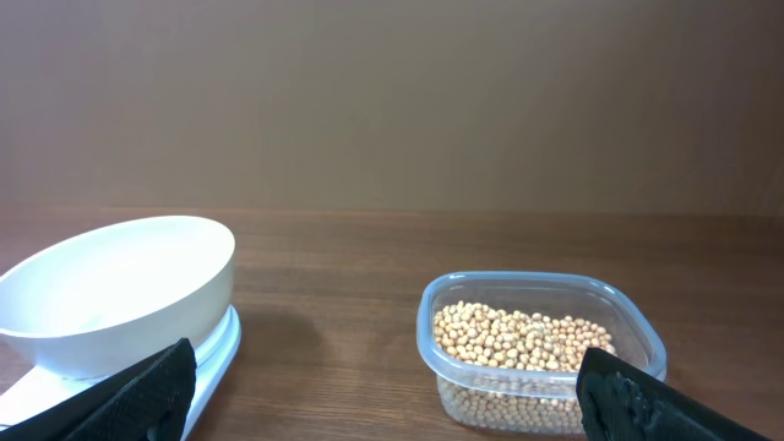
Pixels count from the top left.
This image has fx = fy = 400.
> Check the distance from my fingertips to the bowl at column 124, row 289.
Around 363 mm, I'd say.
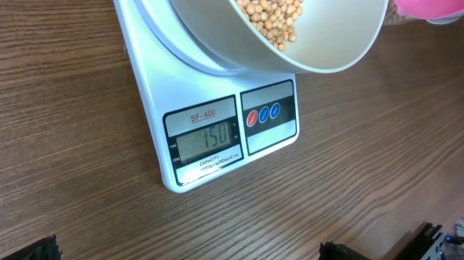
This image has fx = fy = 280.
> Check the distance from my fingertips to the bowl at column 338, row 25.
Around 196 mm, I'd say.
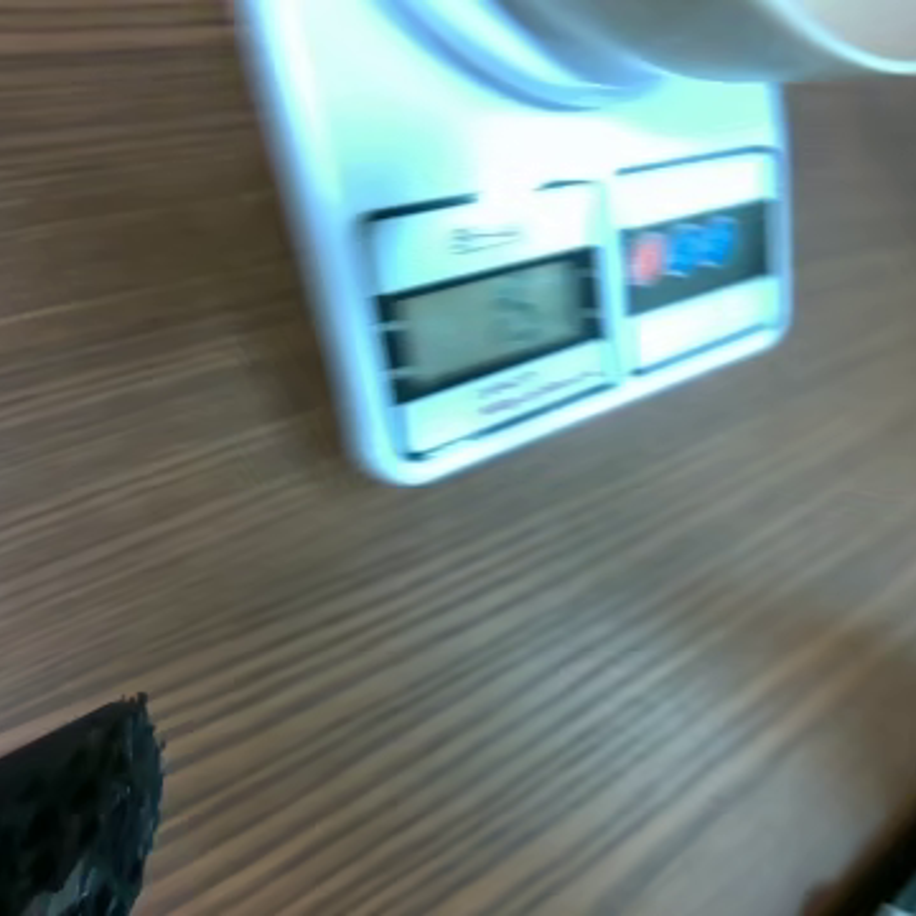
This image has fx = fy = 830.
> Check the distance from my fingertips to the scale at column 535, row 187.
Around 138 mm, I'd say.
